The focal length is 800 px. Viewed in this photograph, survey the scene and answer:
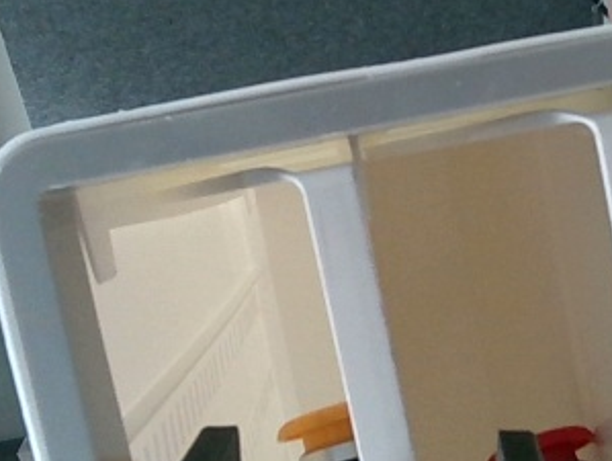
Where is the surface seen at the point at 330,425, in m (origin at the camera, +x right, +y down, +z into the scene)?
(0.009, 0.063, 0.263)

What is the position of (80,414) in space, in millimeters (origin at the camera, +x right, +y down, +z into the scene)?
(-46, 38, 173)

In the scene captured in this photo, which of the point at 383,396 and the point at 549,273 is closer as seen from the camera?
the point at 383,396

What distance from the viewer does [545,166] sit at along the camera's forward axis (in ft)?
0.765

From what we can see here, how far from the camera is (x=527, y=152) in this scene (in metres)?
0.246

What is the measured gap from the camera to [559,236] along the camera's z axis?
0.239m

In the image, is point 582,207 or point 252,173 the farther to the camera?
point 582,207

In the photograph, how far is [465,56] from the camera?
0.161 m

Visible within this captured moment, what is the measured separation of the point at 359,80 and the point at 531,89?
36 millimetres

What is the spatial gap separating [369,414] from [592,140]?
7.8cm

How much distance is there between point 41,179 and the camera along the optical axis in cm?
16.6

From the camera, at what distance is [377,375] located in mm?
169

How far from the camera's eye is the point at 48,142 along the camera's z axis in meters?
0.164

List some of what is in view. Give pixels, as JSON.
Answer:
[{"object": "red-capped button", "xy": [553, 445]}]

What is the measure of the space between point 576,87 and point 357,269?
60mm

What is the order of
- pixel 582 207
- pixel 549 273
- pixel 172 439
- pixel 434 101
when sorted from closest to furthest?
pixel 434 101, pixel 582 207, pixel 172 439, pixel 549 273

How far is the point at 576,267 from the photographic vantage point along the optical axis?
22.5 cm

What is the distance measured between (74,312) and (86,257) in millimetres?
17
